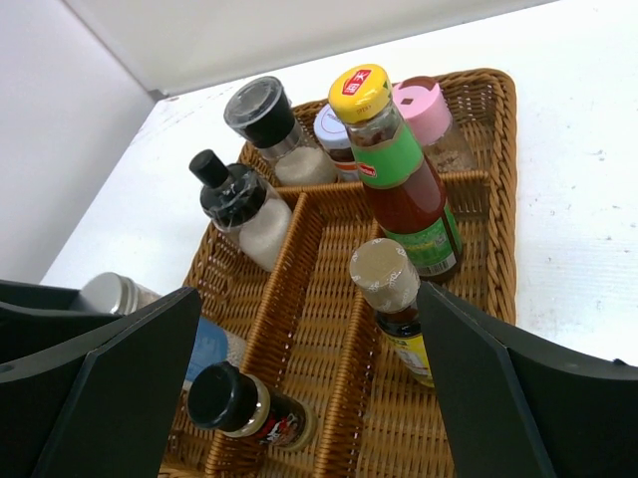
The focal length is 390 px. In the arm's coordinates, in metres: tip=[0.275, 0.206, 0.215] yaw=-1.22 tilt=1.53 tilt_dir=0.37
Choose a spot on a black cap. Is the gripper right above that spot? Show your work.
Black cap: at (224, 397)
Where the gripper would land: (428, 409)
Error right in the image ≈ -0.101 m
Error up in the image ≈ -0.005 m (measured in the arm's xy plane; from this camera angle, the point appears above the landing spot)
Image right, in the arm's axes = (cos(yaw), sin(yaw)) = (cos(-1.22), sin(-1.22)) = (0.344, -0.939)
Image up, in the arm's axes = (-sin(yaw), cos(yaw)) = (0.939, 0.344)
Move = error right × image right + error up × image up = -0.101 × (0.344, -0.939) + (-0.005) × (0.939, 0.344) = (-0.039, 0.093) m
Goal = tip + move = (0.275, 0.206) + (-0.039, 0.093) = (0.236, 0.299) m
Distance to move = √((-0.039)² + 0.093²) = 0.101 m
Lined up (within 0.02 m)? 0.101 ≥ 0.02, so no
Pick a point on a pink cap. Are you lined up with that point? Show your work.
Pink cap: at (422, 103)
Where the gripper would land: (428, 409)
Error right in the image ≈ 0.058 m
Error up in the image ≈ 0.184 m
Image right, in the arm's axes = (cos(yaw), sin(yaw)) = (cos(-1.22), sin(-1.22)) = (0.344, -0.939)
Image up, in the arm's axes = (-sin(yaw), cos(yaw)) = (0.939, 0.344)
Move = error right × image right + error up × image up = 0.058 × (0.344, -0.939) + 0.184 × (0.939, 0.344) = (0.193, 0.009) m
Goal = tip + move = (0.275, 0.206) + (0.193, 0.009) = (0.468, 0.215) m
Distance to move = √(0.193² + 0.009²) = 0.193 m
Lined up (within 0.02 m)? 0.193 ≥ 0.02, so no
